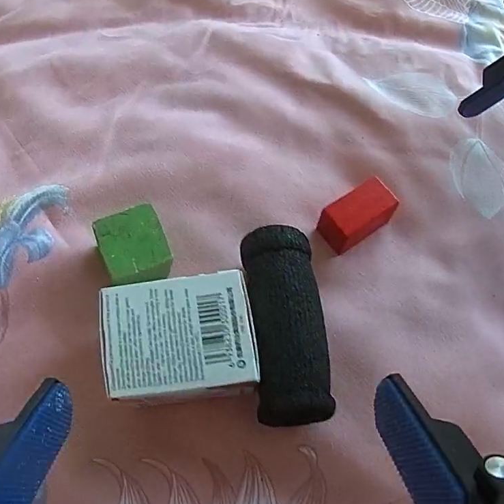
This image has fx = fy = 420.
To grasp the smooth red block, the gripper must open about 2.4 cm.
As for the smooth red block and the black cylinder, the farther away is the smooth red block.
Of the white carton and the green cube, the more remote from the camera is the green cube.
